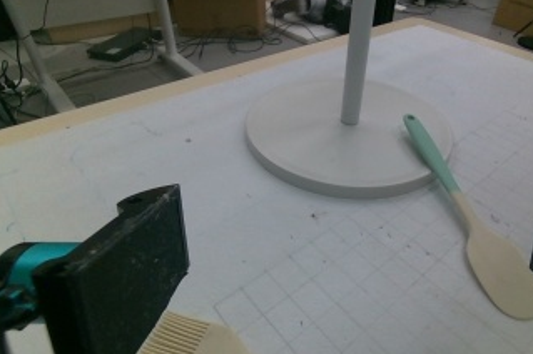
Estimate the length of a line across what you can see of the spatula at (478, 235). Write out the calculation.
Physical size ≈ 19.6 cm
Edges: (404, 120), (532, 318)
Apparent size = √((532 − 404)² + (318 − 120)²) = 236 px
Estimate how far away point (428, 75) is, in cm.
49.8
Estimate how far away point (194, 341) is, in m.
0.197
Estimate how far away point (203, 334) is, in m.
0.200
